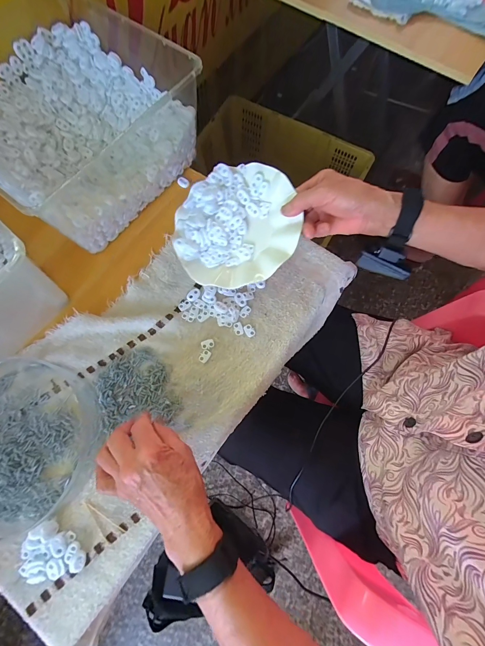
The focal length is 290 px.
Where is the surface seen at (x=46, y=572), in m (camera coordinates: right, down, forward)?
(-0.225, 0.287, 0.332)

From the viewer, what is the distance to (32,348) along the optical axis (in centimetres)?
41.3

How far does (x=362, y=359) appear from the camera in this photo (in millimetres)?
475

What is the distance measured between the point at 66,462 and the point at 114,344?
0.521 feet

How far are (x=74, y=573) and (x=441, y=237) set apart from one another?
60.8 centimetres

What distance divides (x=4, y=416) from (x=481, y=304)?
2.303ft

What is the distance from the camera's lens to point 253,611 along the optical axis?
0.852ft

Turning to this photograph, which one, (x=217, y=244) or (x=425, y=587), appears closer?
(x=425, y=587)

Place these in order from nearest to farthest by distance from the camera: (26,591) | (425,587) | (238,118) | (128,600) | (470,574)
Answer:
1. (470,574)
2. (425,587)
3. (26,591)
4. (128,600)
5. (238,118)

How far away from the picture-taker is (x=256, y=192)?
418mm

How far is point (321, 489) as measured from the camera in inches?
17.40

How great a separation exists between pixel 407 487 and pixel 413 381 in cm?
14.0

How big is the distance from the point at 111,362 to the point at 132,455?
0.499ft

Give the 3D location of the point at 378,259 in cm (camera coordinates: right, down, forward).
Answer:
(18.0, -8.4, 38.3)

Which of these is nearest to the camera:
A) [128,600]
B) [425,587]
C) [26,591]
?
[425,587]

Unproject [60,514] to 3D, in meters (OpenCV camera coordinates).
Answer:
(-0.223, 0.235, 0.355)

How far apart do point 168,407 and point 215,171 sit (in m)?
0.34

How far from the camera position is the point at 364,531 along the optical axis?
41.9 centimetres

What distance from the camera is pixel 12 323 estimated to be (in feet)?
1.43

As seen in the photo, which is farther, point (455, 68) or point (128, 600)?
point (128, 600)

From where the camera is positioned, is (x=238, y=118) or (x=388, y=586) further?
(x=238, y=118)

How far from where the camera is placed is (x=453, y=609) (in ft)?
0.70

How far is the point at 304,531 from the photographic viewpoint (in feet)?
1.69
